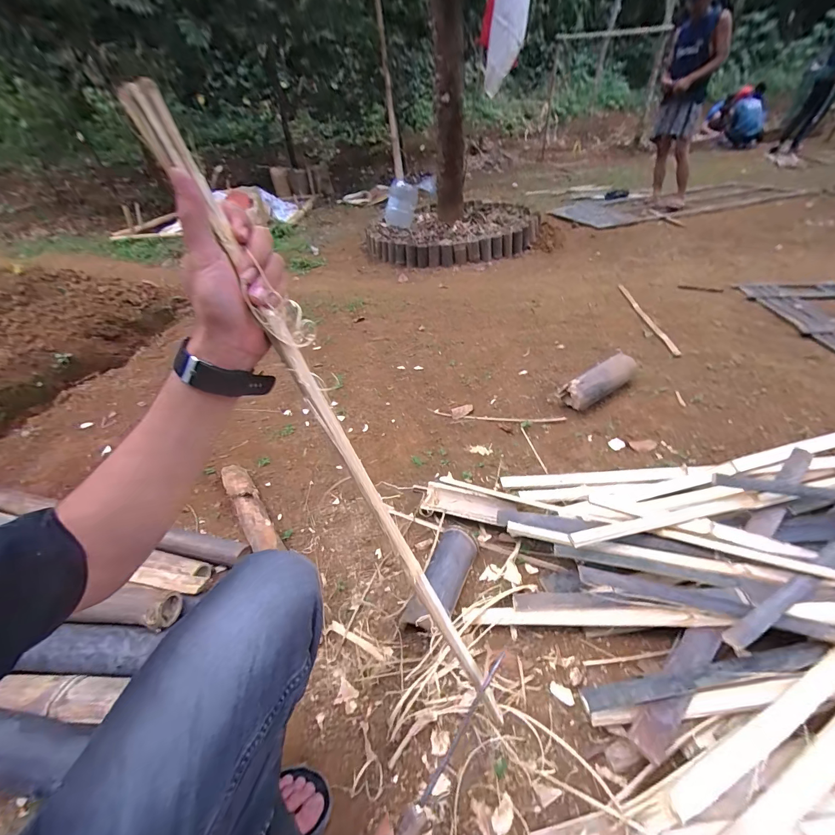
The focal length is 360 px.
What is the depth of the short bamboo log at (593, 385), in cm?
131.6
